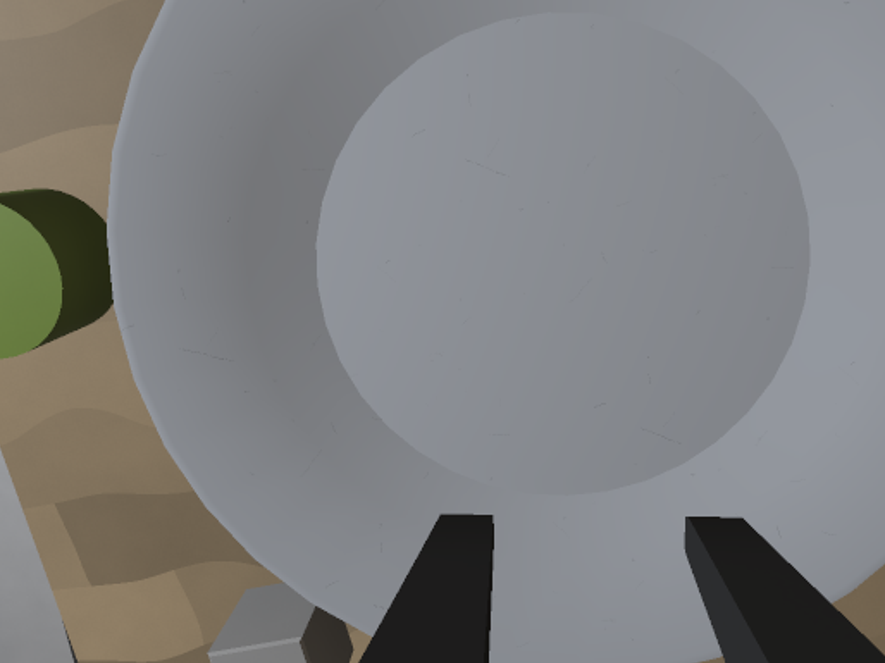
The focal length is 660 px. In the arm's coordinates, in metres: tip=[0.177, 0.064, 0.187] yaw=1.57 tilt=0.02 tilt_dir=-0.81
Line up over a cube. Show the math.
Cube: pixel (281, 644)
Going straight down, the gripper lands at: (552, 301)
Gap right in the image ~ -0.085 m
Gap up in the image ~ -0.105 m
Image right, in the arm's axes = (cos(yaw), sin(yaw)) = (cos(1.57), sin(1.57)) = (0.001, 1.000)
Image up, in the arm's axes = (-sin(yaw), cos(yaw)) = (-1.000, 0.001)
Move = gap right * image right + gap up * image up = -0.085 * (0.001, 1.000) + (-0.105) * (-1.000, 0.001) = (0.105, -0.085) m
New position = tip + move = (0.177, 0.064) + (0.105, -0.085) = (0.282, -0.021) m
Length of the move = sqrt(0.105**2 + (-0.085)**2) = 0.135 m
Lined up before moving (within 0.02 m)? 0.135 >= 0.02, so no
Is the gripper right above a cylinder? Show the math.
Cylinder: pixel (21, 271)
Going straight down, the gripper lands at: (552, 301)
Gap right in the image ~ -0.153 m
Gap up in the image ~ 0.014 m
Image right, in the arm's axes = (cos(yaw), sin(yaw)) = (cos(1.57), sin(1.57)) = (0.001, 1.000)
Image up, in the arm's axes = (-sin(yaw), cos(yaw)) = (-1.000, 0.001)
Move = gap right * image right + gap up * image up = -0.153 * (0.001, 1.000) + 0.014 * (-1.000, 0.001) = (-0.014, -0.153) m
New position = tip + move = (0.177, 0.064) + (-0.014, -0.153) = (0.163, -0.089) m
Length of the move = sqrt((-0.014)**2 + (-0.153)**2) = 0.154 m
Lined up (within 0.02 m)? 0.154 >= 0.02, so no
